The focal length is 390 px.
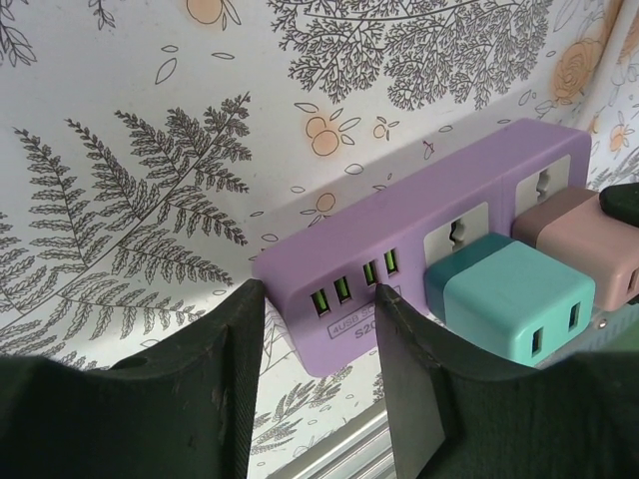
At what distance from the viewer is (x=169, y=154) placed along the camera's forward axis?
125 mm

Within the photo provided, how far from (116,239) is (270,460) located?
15.2 cm

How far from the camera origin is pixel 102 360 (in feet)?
0.473

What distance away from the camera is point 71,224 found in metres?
0.121

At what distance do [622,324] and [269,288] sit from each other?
0.381 meters

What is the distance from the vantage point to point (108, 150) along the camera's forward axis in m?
0.117

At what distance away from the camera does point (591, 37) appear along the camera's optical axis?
0.625 feet

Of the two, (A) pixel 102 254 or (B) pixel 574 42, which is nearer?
(A) pixel 102 254

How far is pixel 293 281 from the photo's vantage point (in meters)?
0.135

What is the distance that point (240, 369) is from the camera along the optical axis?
0.103 metres

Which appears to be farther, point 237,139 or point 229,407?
point 237,139

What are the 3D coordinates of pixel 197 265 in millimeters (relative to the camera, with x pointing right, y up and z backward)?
(-44, -10, -146)

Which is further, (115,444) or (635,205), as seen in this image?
(635,205)

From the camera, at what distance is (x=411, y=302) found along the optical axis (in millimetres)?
157

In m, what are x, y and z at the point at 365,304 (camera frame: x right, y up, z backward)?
(0.019, -0.024, -0.148)

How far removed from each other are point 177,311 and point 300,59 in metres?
0.102

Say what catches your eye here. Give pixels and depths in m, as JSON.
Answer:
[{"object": "teal plug", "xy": [509, 294], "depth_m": 0.131}, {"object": "pink plug", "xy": [569, 235], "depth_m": 0.150}, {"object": "purple power strip", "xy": [400, 225], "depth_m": 0.144}]

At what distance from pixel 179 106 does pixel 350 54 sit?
63mm
